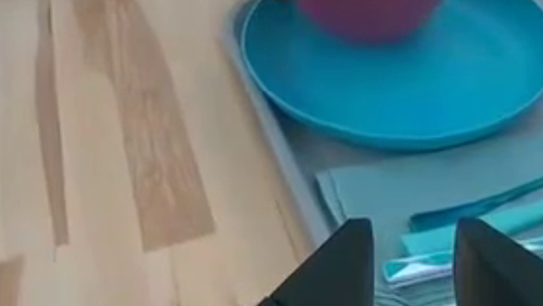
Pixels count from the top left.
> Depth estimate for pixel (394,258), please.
Its depth is about 37.3 cm.
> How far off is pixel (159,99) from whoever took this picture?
52.1 cm or so.
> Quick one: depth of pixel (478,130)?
Estimated at 41.9 cm.
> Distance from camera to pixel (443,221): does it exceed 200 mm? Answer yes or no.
Yes.
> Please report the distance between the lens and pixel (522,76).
Estimated at 48.1 cm.
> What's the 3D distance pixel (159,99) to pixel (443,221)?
Best guess: 25.0 cm.
